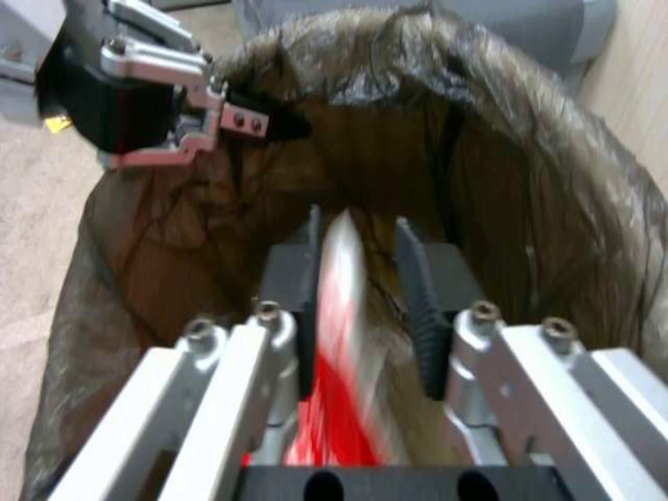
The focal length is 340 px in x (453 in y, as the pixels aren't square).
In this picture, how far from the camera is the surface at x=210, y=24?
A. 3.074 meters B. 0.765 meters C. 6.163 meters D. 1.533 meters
D. 1.533 meters

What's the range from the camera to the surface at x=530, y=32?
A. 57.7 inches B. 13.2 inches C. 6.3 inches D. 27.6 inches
D. 27.6 inches

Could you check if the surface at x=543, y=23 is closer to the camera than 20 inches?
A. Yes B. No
B. No

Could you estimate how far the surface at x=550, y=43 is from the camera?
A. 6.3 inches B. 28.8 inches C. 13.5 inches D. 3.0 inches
B. 28.8 inches

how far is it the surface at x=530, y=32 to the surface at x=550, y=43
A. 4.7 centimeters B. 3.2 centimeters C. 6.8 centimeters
C. 6.8 centimeters

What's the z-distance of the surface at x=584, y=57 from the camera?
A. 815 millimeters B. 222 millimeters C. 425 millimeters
A. 815 millimeters

